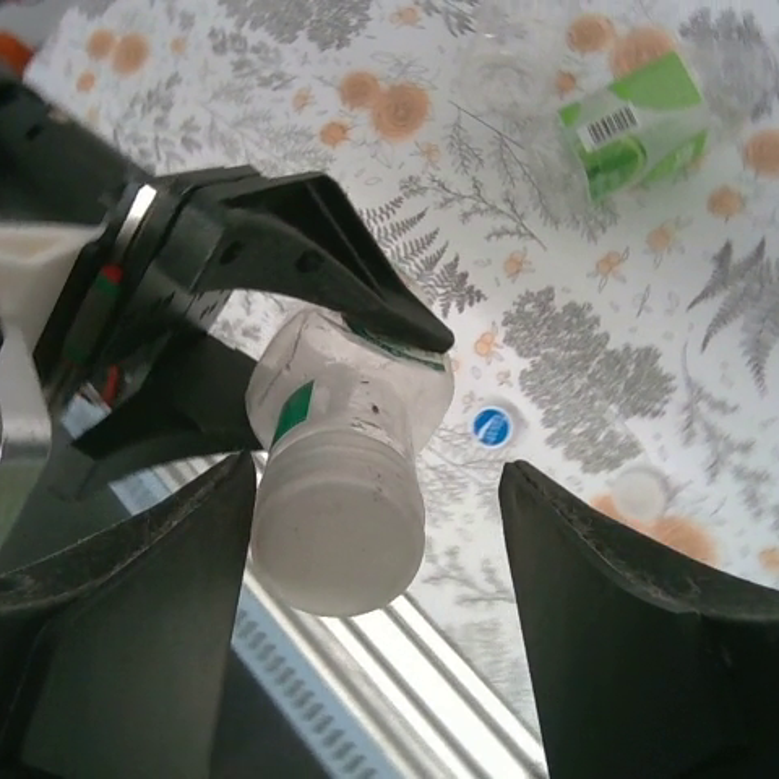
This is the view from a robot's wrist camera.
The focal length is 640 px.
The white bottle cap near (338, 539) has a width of 38 mm.
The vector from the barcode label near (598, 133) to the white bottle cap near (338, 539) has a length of 327 mm.
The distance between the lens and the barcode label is 376 mm.
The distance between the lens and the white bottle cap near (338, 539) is 144 mm.
